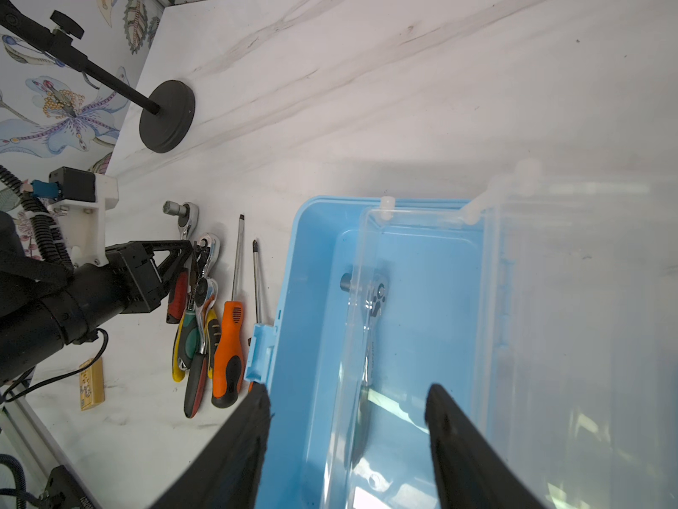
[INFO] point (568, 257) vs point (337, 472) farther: point (337, 472)
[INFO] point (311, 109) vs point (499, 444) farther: point (311, 109)
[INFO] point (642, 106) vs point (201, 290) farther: point (201, 290)
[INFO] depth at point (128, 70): 55.4 cm
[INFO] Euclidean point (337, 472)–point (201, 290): 22.3 cm
